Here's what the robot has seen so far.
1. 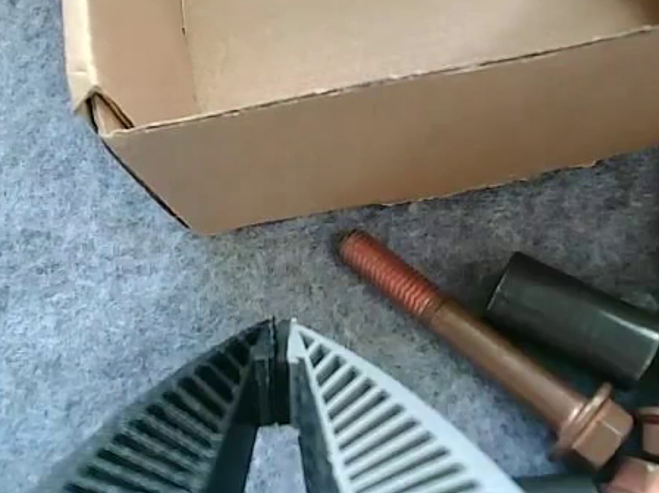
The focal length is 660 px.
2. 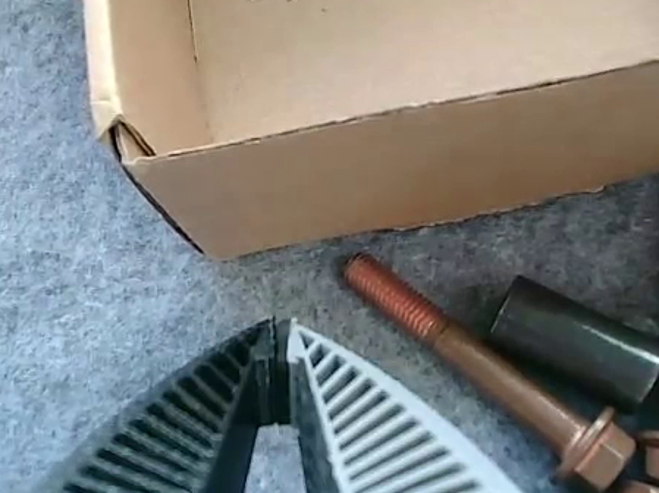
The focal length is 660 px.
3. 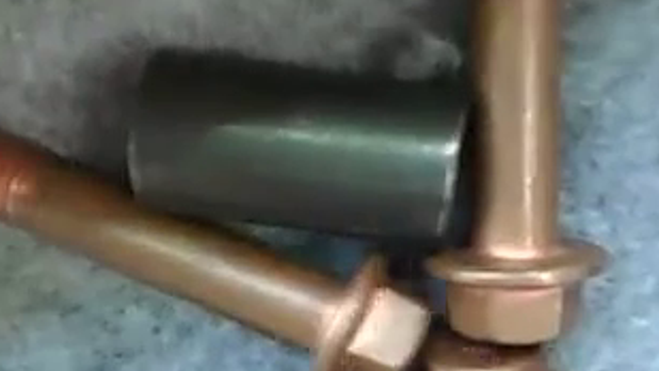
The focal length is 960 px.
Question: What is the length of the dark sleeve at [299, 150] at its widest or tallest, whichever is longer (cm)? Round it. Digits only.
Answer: 3

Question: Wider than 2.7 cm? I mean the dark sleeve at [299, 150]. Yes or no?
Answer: No

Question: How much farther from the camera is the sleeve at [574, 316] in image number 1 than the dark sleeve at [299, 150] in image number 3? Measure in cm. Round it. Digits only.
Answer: 4

